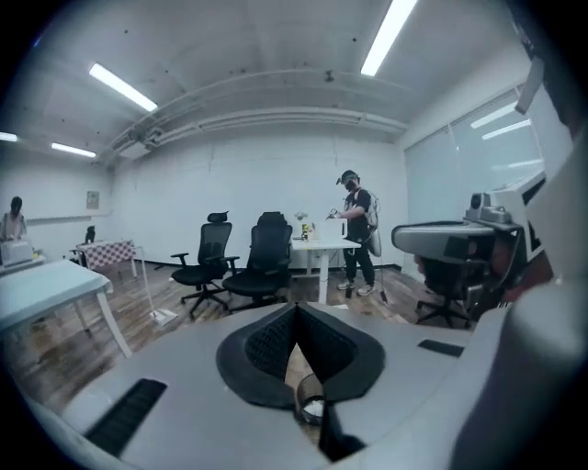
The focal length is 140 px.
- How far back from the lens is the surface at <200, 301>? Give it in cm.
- Around 130.0 cm.
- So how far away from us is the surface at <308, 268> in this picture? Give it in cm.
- About 224.0 cm.
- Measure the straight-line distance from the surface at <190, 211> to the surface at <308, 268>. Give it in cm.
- About 256.9 cm apart.
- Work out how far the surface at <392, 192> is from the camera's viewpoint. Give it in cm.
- Around 234.4 cm.
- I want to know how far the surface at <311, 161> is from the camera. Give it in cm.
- Roughly 233.8 cm.
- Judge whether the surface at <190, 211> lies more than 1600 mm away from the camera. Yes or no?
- Yes.
